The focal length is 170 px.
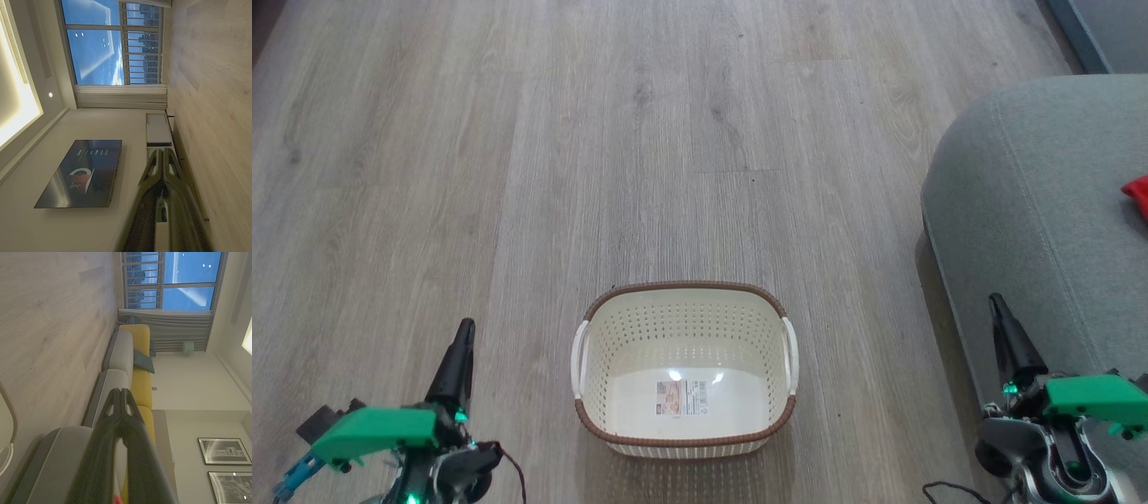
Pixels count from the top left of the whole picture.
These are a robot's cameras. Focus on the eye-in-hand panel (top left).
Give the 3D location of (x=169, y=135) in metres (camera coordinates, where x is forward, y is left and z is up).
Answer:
(2.230, -0.571, -0.131)

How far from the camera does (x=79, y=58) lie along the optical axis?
3971 mm

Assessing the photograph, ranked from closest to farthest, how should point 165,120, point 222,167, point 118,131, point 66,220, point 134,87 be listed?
point 222,167 → point 66,220 → point 165,120 → point 118,131 → point 134,87

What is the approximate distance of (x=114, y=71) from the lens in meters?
4.005

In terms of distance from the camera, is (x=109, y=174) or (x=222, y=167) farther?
(x=109, y=174)

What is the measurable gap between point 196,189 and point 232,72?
125.8 cm

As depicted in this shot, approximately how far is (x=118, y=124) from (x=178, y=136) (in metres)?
1.169

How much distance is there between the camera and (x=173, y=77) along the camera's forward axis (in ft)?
9.782

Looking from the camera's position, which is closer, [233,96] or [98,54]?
[233,96]

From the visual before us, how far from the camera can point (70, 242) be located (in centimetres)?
154.9

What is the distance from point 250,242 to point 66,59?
12.986ft

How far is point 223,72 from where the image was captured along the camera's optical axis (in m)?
1.023

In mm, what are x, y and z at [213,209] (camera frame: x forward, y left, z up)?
(1226, -664, -642)

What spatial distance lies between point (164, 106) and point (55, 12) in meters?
2.661

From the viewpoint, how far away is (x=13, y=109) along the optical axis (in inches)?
124.66

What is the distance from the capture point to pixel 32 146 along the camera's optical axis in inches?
114.97

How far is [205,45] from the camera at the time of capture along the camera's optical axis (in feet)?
4.407

